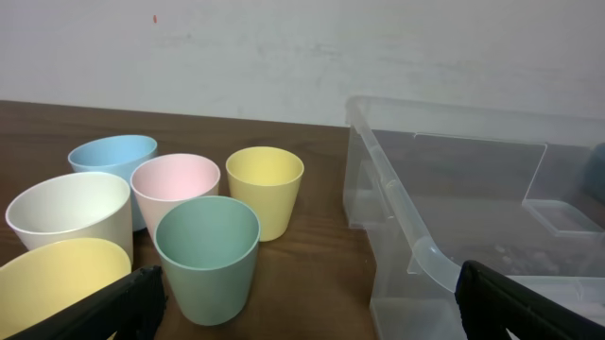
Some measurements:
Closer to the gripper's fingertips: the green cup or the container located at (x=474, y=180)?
the green cup
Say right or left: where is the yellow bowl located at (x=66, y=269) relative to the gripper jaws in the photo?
left
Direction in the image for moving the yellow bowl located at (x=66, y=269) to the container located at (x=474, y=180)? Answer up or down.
up
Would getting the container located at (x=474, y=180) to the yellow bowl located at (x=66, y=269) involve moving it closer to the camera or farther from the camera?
closer
